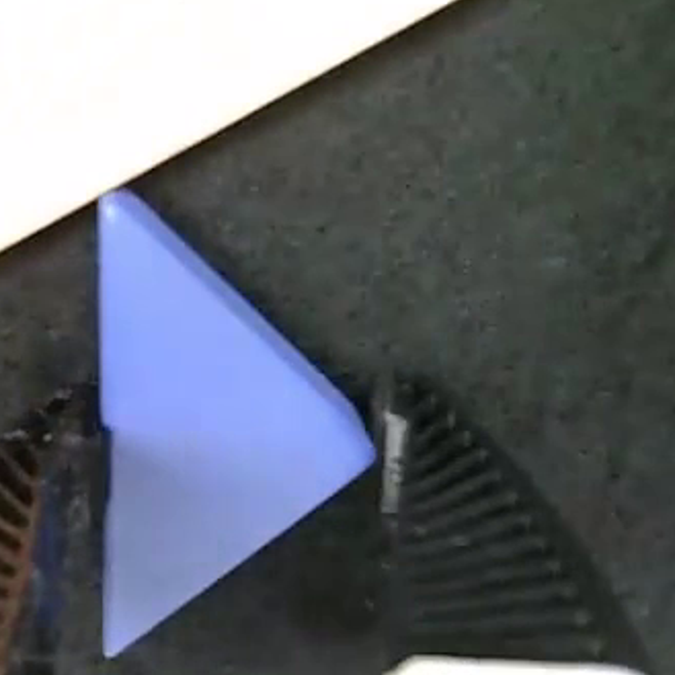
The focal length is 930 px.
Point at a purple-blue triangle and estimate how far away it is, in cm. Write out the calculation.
Pixel: (232, 438)
Edges: (104, 423), (359, 420)
Size in the image = sqrt((359 - 104)^2 + (423 - 420)^2) = 255 px
Physical size ≈ 3.3 cm
Depth = focal length * physical size / size in the image = 930 * 3.3 / 255 = 12.0 cm
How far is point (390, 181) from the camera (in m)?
0.109
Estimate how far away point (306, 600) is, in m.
0.136
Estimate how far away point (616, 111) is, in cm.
10.7
